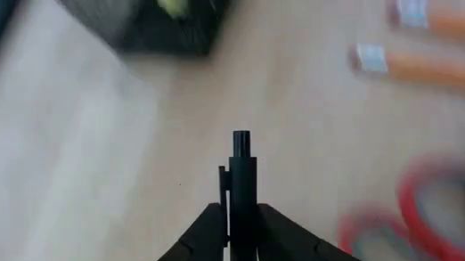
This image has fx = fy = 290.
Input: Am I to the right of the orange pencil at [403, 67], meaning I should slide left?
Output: no
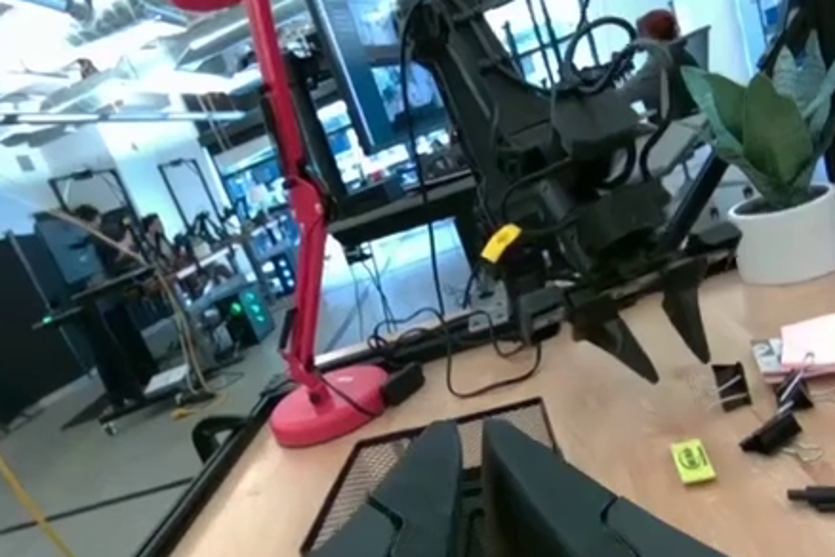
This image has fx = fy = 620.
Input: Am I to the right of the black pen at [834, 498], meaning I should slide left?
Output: no
